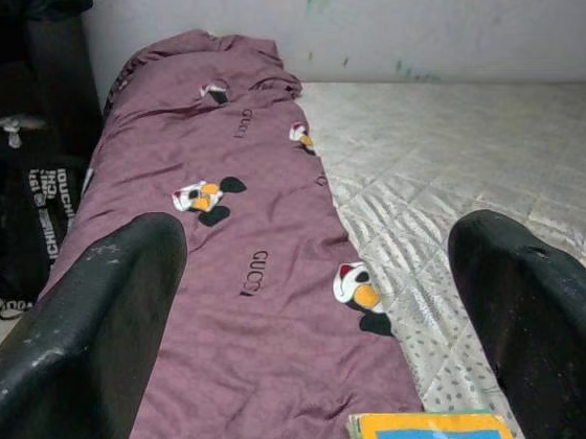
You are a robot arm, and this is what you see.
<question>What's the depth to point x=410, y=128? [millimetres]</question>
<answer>About 1079 millimetres.</answer>
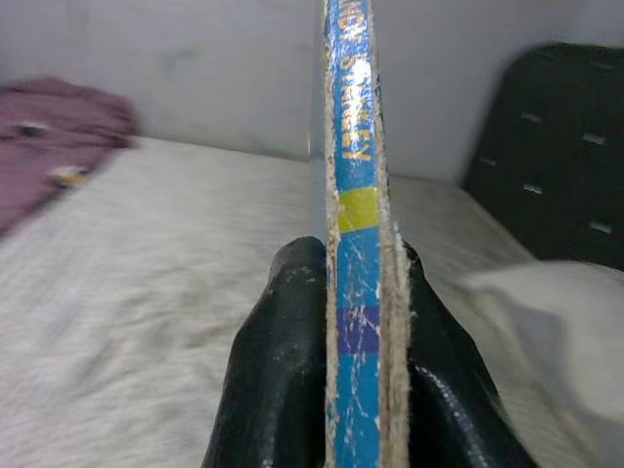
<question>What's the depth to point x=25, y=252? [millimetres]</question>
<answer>About 725 millimetres.</answer>
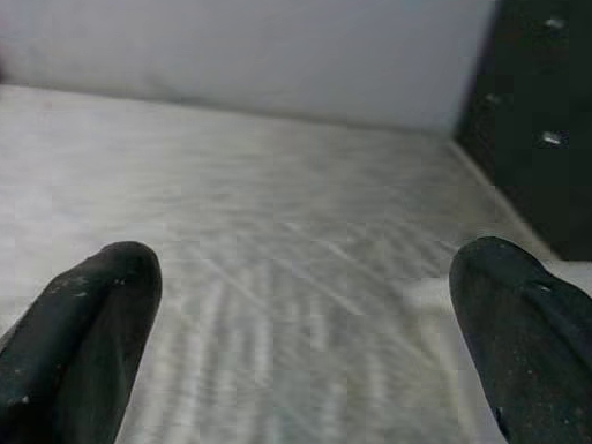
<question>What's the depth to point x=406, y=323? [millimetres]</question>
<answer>About 627 millimetres.</answer>
